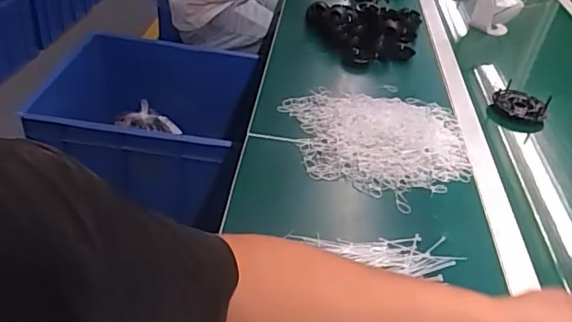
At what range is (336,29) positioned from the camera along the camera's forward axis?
3.551ft

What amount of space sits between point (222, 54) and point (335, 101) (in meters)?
0.601

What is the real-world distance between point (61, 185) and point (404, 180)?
0.564m

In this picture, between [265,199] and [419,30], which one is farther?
[419,30]

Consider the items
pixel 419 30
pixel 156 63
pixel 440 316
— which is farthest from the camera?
pixel 156 63

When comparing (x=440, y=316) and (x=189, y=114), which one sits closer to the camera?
(x=440, y=316)

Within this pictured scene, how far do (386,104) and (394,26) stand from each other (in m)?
0.324

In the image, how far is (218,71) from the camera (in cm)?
141.2

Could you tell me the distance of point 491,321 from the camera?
1.279 feet

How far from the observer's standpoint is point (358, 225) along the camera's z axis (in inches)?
26.75

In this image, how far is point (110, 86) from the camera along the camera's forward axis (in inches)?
60.11

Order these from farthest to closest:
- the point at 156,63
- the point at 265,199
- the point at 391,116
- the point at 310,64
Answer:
the point at 156,63 > the point at 310,64 > the point at 391,116 > the point at 265,199

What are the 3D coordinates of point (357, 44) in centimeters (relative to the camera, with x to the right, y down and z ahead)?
(14.6, -23.6, 105.1)

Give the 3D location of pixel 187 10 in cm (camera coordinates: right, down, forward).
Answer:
(-29.0, -44.2, 153.9)

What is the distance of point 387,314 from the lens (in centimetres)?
39.7

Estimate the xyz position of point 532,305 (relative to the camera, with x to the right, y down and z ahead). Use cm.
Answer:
(19.2, 11.2, 39.7)

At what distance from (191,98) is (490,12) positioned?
0.828 meters

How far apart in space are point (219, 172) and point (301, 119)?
30.4cm

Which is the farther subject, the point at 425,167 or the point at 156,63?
the point at 156,63

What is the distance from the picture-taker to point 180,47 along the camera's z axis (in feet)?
4.584

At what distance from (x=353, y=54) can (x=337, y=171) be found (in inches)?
15.07

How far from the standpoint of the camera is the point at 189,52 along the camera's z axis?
4.586ft

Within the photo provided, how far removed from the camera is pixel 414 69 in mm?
1075
